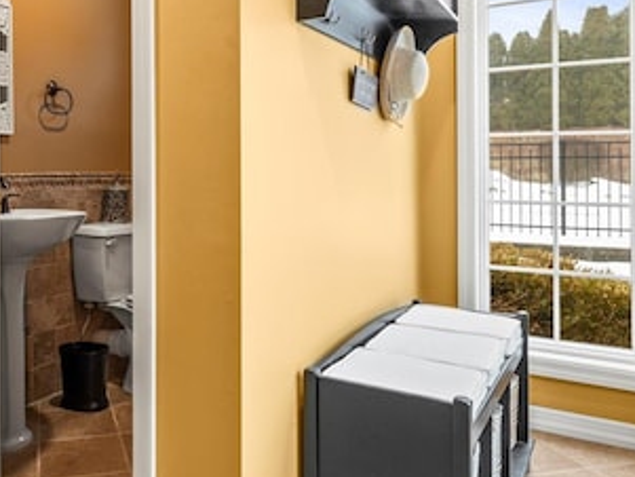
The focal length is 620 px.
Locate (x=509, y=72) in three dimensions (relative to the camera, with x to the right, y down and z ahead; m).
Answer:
(0.85, -0.77, 3.03)

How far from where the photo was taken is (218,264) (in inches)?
56.8

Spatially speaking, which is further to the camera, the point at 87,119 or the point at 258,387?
the point at 87,119

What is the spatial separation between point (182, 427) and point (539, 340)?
2.01 m

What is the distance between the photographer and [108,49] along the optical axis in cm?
346

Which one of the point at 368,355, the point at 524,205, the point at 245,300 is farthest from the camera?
the point at 524,205

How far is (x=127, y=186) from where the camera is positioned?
3540 mm

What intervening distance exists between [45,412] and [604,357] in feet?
8.15

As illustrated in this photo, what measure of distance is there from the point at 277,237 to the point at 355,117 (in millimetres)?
752

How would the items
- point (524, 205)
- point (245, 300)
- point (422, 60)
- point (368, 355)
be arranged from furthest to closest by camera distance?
point (524, 205) → point (422, 60) → point (368, 355) → point (245, 300)

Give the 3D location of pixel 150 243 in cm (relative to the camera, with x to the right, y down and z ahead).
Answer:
(-42, 1, 149)

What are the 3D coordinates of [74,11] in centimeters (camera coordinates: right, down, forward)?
(-134, -126, 316)

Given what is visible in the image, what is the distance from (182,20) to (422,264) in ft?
6.59

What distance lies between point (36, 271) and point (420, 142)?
198 cm

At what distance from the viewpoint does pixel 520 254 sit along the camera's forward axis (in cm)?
311

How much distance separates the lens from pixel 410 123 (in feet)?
9.56

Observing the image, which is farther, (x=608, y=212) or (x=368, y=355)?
(x=608, y=212)

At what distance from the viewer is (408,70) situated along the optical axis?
2450 millimetres

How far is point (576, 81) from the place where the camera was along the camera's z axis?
116 inches

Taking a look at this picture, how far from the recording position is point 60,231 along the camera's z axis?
2.25 meters

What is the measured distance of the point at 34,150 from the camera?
2894 mm

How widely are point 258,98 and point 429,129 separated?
5.74ft

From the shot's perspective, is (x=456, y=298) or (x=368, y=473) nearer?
(x=368, y=473)
